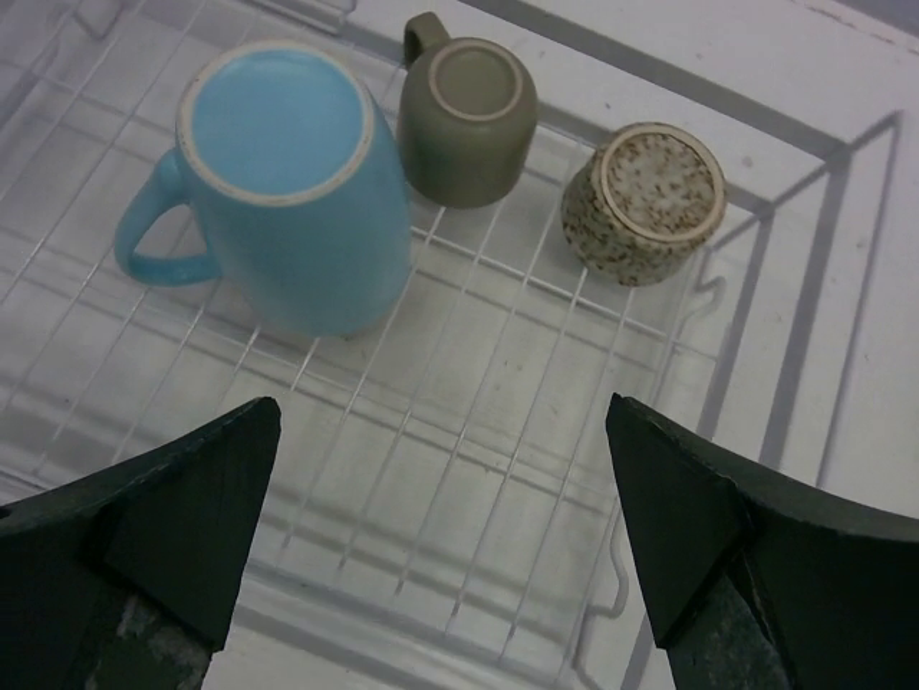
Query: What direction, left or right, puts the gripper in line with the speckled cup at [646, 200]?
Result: right
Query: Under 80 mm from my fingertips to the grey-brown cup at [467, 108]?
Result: no
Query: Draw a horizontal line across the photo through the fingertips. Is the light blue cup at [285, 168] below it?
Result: no
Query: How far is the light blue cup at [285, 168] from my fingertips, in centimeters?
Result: 9 cm
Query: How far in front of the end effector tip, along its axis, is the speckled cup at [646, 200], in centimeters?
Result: 13 cm
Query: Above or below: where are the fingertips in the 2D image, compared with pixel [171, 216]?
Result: below
